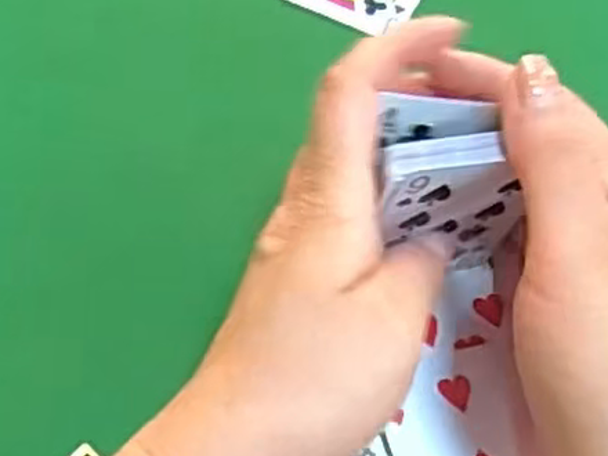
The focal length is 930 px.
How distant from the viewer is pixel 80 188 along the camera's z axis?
38.7cm

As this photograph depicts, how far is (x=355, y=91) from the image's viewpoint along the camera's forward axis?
275 millimetres

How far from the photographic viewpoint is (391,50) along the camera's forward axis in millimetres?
288

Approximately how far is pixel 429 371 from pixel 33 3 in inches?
9.20

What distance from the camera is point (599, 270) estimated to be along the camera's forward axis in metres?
0.247

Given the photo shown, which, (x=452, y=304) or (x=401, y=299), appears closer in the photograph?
(x=401, y=299)

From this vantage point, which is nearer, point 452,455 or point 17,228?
point 452,455

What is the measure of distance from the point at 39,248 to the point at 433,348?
0.540 ft

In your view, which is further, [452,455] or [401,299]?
[452,455]

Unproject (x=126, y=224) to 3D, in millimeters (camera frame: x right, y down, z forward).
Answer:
(-74, -1, 388)

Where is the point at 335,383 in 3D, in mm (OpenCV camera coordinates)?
(8, 41, 242)

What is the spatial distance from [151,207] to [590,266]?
0.202m

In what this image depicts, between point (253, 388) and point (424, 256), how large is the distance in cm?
7.4

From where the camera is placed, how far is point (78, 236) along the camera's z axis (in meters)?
0.383

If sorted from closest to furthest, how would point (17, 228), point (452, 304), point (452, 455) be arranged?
point (452, 455) → point (452, 304) → point (17, 228)

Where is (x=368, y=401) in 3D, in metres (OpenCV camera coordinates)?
(0.017, 0.046, 0.243)

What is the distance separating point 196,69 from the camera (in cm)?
40.8

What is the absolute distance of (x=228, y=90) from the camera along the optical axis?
0.407 meters

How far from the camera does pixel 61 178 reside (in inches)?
15.20

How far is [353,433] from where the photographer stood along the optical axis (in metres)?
0.242

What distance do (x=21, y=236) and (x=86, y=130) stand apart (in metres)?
0.054

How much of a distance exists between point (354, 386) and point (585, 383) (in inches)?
2.33

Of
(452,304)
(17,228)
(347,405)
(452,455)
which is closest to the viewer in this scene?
(347,405)
